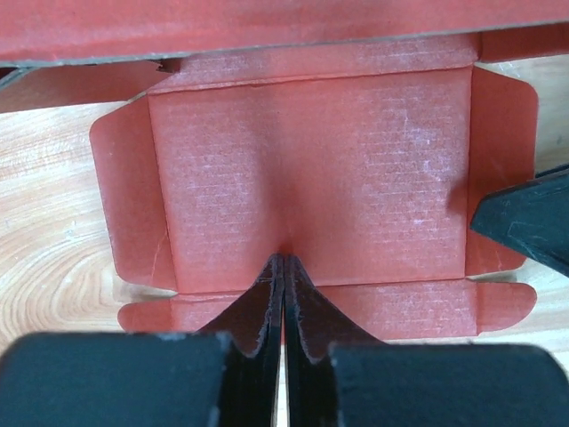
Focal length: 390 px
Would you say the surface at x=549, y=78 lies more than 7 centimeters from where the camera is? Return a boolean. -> true
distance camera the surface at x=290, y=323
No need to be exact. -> 9 centimeters
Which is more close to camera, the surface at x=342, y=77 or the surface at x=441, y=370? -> the surface at x=441, y=370
